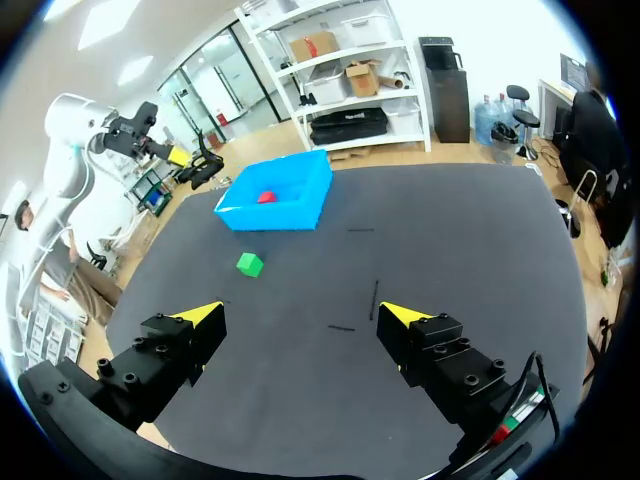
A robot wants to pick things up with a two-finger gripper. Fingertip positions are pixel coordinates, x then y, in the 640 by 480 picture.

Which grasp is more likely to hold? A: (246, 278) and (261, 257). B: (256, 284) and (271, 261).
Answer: A

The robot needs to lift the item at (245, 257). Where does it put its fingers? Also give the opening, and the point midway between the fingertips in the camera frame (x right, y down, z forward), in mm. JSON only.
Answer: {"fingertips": [[249, 286], [256, 250]], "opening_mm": 78, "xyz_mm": [-100, 63, 372]}

